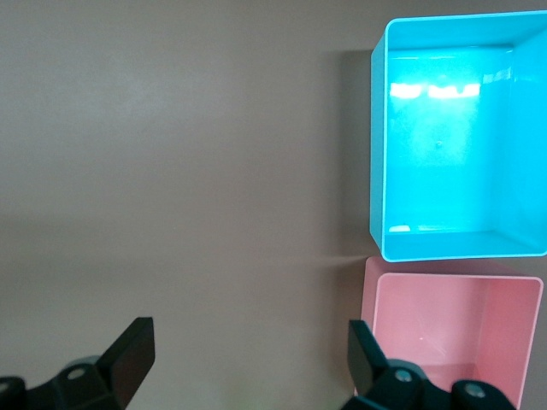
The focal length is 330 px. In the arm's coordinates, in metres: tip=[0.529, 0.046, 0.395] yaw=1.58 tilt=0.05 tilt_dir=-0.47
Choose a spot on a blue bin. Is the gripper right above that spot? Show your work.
Blue bin: at (457, 248)
Where the gripper would land: (272, 202)
Gap right in the picture ~ 0.283 m
Gap up in the picture ~ -0.064 m
Picture right, in the arm's axes = (cos(yaw), sin(yaw)) = (cos(1.58), sin(1.58)) = (-0.009, 1.000)
Picture up, in the arm's axes = (-sin(yaw), cos(yaw)) = (-1.000, -0.009)
Move = gap right * picture right + gap up * picture up = 0.283 * (-0.009, 1.000) + (-0.064) * (-1.000, -0.009) = (0.061, 0.284) m
Target = tip + move = (0.529, 0.046) + (0.061, 0.284) = (0.590, 0.330) m
Length of the move = sqrt(0.061**2 + 0.284**2) = 0.290 m
Lined up (within 0.02 m)? 0.290 >= 0.02, so no
